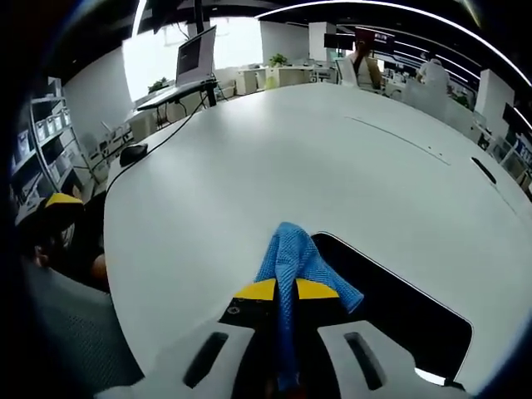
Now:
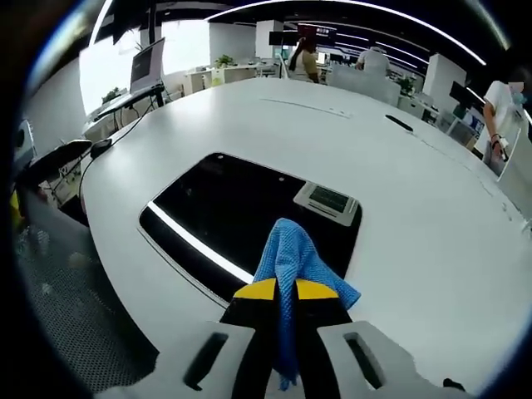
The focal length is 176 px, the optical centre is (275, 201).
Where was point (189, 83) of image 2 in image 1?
[241, 80]
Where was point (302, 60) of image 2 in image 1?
[367, 68]
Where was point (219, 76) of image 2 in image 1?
[273, 75]
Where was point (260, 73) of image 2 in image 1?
[316, 76]
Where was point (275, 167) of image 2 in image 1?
[408, 278]
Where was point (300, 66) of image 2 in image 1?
[363, 74]
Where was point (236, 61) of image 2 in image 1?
[290, 61]
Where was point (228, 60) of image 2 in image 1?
[282, 59]
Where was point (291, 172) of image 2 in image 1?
[424, 287]
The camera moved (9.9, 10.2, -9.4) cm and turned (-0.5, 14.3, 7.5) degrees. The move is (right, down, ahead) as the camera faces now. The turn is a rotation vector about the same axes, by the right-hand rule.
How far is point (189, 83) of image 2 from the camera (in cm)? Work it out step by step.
Same point in image 1: (241, 80)
Lens distortion: too large to triangulate
Depth ≈ 347.6 cm
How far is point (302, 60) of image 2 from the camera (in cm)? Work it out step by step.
Same point in image 1: (367, 68)
Lens distortion: too large to triangulate
Depth ≈ 158.1 cm
